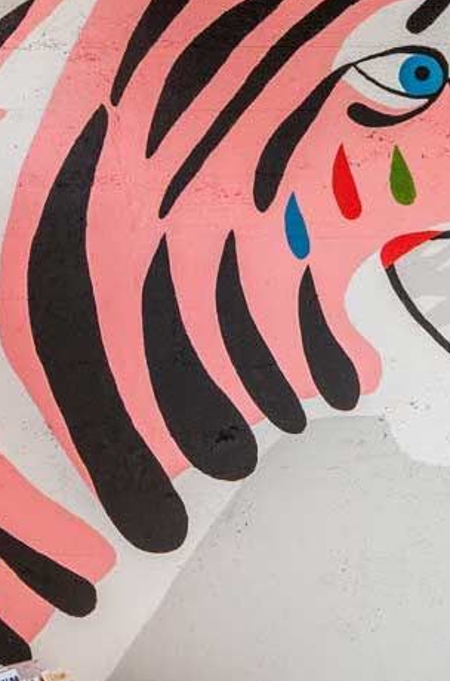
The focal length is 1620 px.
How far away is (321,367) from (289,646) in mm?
766

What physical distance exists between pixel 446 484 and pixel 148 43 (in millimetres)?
1470

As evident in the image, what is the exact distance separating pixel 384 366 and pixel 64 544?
101cm

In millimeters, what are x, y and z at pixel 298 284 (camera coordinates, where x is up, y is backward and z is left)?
(151, -4425, -200)

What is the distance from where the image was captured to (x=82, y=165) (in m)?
4.55

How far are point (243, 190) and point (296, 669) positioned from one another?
1324 millimetres

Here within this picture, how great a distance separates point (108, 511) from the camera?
14.6 ft

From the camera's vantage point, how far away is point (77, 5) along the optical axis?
4.57 metres

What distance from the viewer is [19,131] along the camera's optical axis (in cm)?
458

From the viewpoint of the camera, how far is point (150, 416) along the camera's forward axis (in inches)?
176

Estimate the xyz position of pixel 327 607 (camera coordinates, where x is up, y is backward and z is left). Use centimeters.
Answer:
(-73, -437, -28)

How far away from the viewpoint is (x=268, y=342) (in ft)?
14.5

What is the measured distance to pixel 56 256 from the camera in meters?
4.54

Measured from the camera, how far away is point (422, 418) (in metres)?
4.35

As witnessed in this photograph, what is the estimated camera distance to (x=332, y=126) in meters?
4.46

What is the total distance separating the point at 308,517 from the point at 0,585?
0.89 metres

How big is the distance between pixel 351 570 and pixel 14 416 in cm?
103

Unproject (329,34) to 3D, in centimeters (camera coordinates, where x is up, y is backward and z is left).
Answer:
(83, -449, -29)
